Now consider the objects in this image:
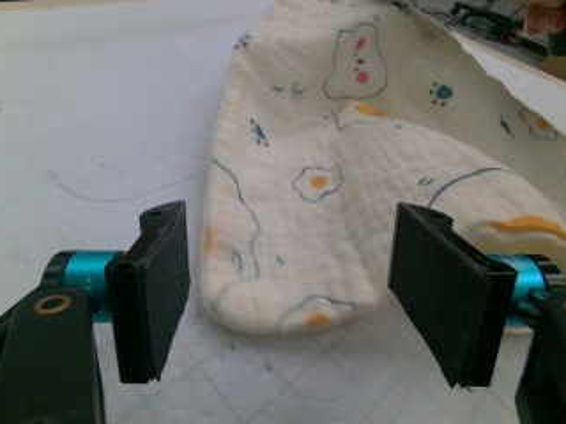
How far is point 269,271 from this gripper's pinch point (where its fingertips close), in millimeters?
48

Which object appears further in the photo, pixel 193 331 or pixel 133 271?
pixel 193 331

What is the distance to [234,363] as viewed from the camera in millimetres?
131

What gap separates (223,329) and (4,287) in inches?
3.15

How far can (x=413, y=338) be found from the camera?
15.6 centimetres

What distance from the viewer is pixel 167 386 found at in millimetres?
121

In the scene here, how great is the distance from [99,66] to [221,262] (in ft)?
0.603

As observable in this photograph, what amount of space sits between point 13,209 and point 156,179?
0.063 metres

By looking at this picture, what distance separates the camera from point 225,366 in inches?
5.11

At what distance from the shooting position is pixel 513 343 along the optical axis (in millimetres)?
168

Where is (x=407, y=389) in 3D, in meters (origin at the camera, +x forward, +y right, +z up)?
(0.141, 0.044, -0.064)

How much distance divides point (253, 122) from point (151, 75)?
9.6cm

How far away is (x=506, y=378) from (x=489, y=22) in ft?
11.879

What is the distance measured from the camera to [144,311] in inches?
2.69

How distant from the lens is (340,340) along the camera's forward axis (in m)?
0.146

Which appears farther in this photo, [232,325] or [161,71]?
[161,71]

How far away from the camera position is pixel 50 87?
0.221m

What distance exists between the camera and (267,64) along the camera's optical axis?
0.214 m

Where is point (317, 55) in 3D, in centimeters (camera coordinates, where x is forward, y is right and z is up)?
(22.6, 2.0, 9.1)

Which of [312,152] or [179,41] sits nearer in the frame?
[312,152]

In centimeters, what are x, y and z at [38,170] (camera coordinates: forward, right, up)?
(17.2, -11.6, 2.0)

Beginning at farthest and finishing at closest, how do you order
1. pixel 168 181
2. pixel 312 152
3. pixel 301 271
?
pixel 312 152, pixel 168 181, pixel 301 271

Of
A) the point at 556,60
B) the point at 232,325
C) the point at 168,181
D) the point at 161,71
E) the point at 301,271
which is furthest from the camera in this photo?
the point at 556,60

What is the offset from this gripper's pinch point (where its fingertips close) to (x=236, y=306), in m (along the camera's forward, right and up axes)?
(0.019, -0.017, -0.026)

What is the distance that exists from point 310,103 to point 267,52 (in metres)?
0.040

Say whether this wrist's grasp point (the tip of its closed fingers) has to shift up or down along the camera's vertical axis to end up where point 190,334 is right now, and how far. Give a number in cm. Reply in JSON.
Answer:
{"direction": "down", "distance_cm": 3.6}

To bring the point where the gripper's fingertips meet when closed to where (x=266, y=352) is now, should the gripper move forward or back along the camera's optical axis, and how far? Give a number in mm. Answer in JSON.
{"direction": "forward", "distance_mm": 23}
